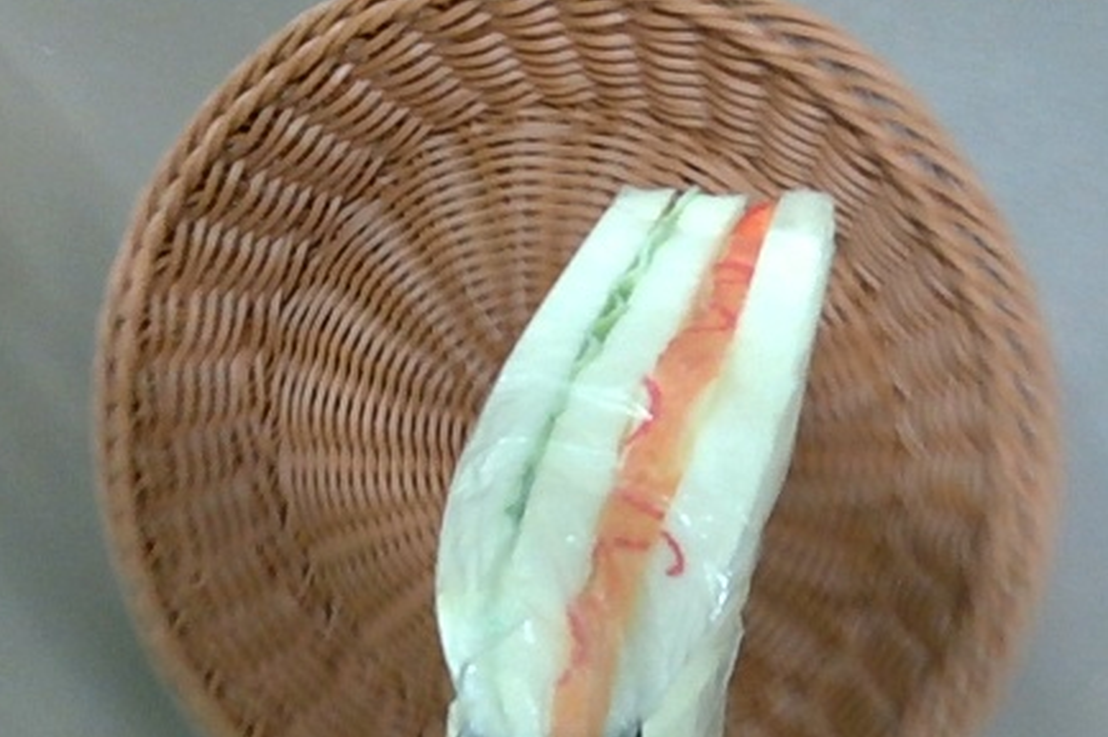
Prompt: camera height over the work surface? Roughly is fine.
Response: Around 33 cm

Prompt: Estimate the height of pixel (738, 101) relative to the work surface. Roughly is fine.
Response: Around 3 cm

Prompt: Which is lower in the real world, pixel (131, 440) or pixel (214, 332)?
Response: Pixel (214, 332)

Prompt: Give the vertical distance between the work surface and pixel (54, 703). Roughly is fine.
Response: Around 0 cm

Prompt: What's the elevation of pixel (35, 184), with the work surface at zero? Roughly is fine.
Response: Around 0 cm

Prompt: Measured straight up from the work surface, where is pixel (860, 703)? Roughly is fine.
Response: Around 3 cm

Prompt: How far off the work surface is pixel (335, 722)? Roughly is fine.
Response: Around 3 cm

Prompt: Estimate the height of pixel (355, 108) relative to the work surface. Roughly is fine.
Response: Around 3 cm

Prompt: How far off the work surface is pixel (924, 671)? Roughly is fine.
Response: Around 5 cm

